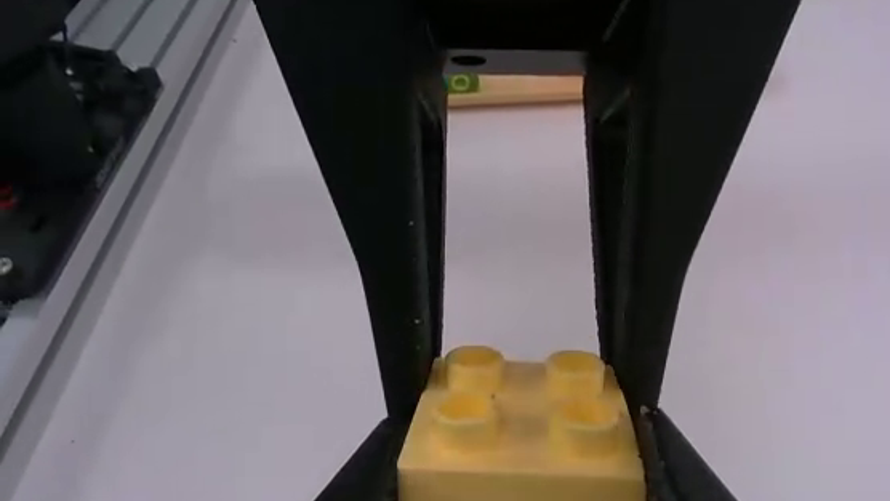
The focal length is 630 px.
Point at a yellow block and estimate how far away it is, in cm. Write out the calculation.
Position in the image: (521, 472)
Edge pixels: (399, 470), (642, 470)
Size in pixels = 642 - 399 = 243 px
True size: about 2.9 cm
Distance from the camera = focal length * true size / size in pixels = 630 * 2.9 / 243 = 7.5 cm
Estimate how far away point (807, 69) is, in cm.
52.5
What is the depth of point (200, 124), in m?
0.48
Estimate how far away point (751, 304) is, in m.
0.36
